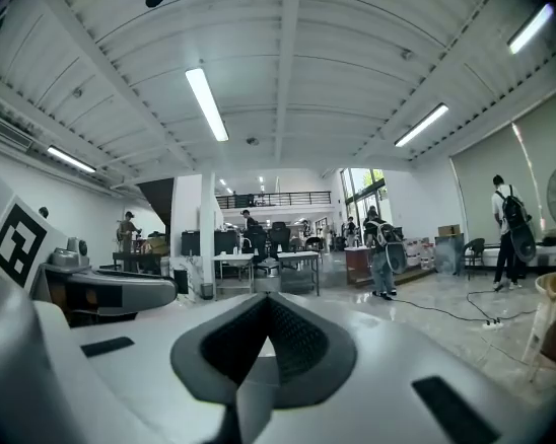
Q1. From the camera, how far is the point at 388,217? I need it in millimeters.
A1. 4769

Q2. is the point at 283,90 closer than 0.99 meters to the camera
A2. no

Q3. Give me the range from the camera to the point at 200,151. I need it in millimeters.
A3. 2928

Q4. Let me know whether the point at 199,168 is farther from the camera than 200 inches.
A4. no

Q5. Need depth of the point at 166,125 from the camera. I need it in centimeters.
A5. 197.3

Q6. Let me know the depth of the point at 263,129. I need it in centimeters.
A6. 249.9

